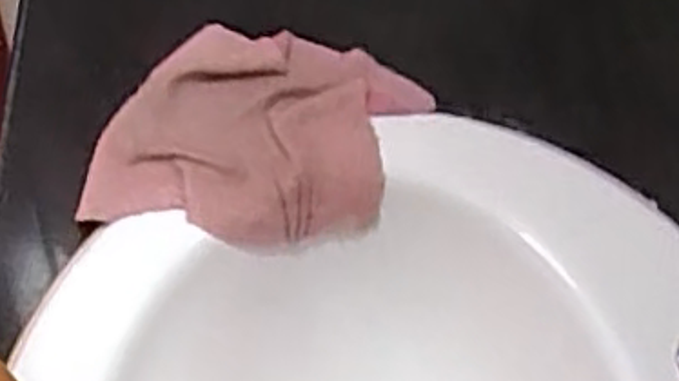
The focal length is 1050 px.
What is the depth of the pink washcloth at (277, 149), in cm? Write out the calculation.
Edges: (91, 153), (383, 194)
Physical size ≈ 18.6 cm
Apparent size = √((383 - 91)² + (194 - 153)²) = 295 px
Depth = focal length × physical size / apparent size = 1050 × 18.6 / 295 = 66.2 cm
